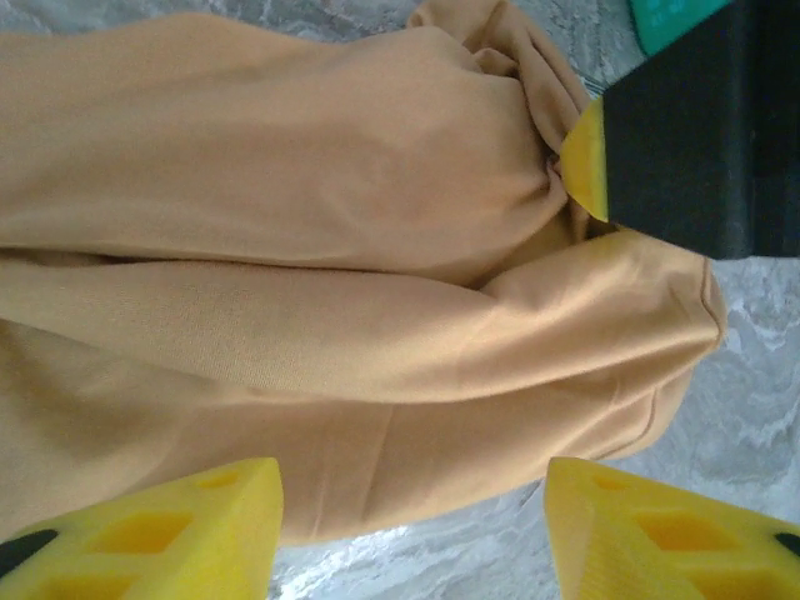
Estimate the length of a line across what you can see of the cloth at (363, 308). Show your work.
Physical span ≈ 15.8 cm
Edge pixels: (363, 40), (363, 533)
Span in pixels = 533 − 40 = 493 px
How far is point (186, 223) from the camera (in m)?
0.127
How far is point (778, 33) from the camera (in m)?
0.104
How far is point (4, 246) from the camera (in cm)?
11.7
